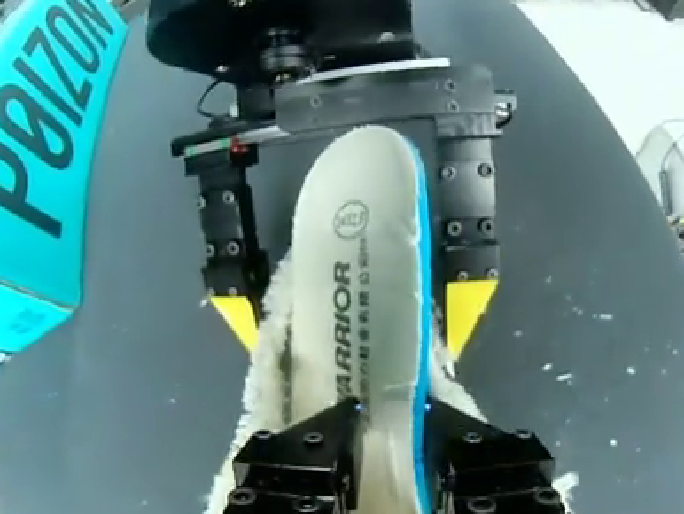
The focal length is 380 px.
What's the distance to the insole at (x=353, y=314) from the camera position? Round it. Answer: Roughly 12 cm.
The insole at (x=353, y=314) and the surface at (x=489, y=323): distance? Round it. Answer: Roughly 8 cm.
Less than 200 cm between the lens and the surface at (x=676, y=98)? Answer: Yes.
